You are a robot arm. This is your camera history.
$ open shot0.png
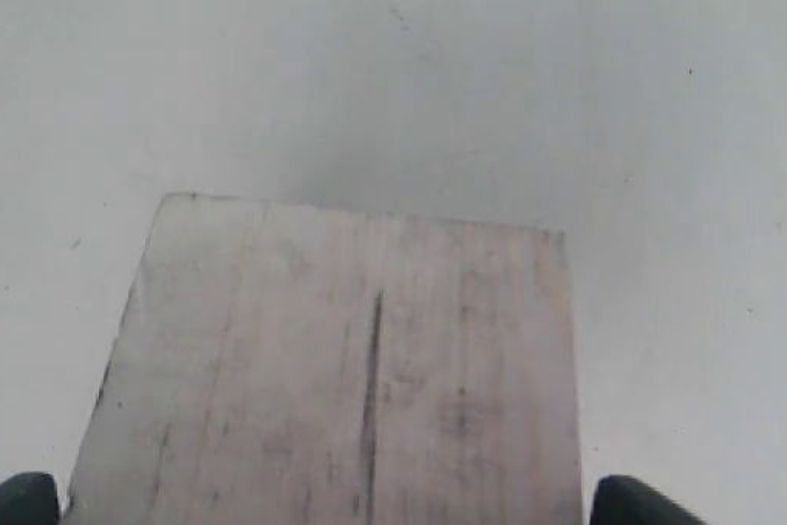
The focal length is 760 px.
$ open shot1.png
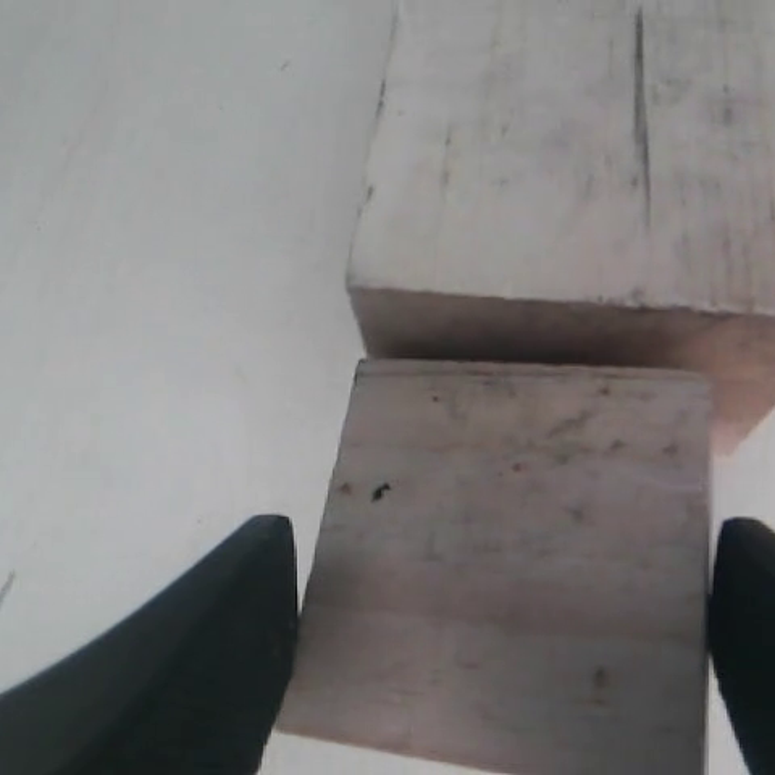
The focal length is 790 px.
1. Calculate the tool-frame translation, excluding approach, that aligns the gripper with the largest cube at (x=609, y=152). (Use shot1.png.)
right 18 mm, then up 58 mm
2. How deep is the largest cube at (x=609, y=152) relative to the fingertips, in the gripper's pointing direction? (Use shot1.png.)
30 mm
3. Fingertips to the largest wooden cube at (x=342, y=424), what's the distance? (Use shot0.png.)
15 mm
